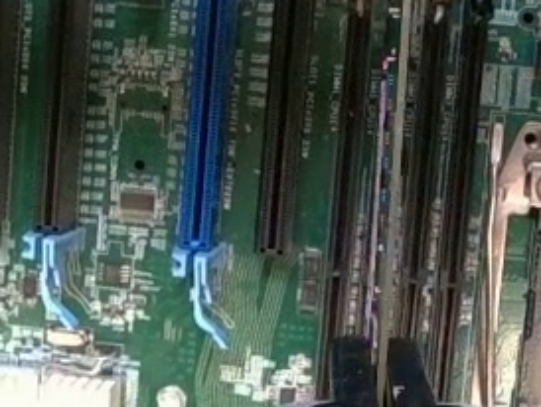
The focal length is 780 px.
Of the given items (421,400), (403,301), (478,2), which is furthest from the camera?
(403,301)

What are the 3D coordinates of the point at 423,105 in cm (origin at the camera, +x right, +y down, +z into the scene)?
(4.1, -2.6, 20.4)

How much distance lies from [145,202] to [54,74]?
0.140ft

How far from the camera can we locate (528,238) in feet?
0.679

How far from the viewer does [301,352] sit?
0.722 ft

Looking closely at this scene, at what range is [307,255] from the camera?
0.216 metres

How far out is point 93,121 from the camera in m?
0.219

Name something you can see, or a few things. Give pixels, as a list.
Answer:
- ram (393,168)

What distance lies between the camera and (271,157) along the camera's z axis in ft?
0.673

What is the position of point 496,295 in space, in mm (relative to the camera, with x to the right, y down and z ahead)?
(61, 25, 210)

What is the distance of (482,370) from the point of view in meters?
0.212

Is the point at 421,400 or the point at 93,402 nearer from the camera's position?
the point at 421,400

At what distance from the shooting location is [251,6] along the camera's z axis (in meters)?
0.210

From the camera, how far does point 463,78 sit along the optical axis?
20.1cm

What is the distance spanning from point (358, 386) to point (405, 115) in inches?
3.75

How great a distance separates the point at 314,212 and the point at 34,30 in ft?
0.306

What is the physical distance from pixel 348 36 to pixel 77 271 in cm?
10.1

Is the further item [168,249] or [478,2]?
[168,249]
